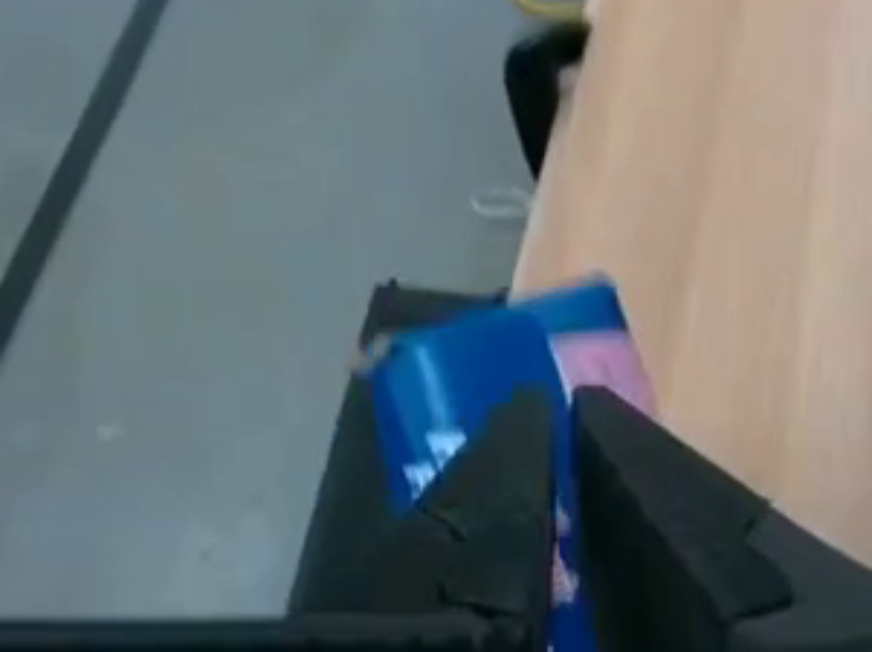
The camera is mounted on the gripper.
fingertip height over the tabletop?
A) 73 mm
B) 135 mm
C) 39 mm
B)

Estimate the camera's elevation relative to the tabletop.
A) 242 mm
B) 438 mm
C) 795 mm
A)

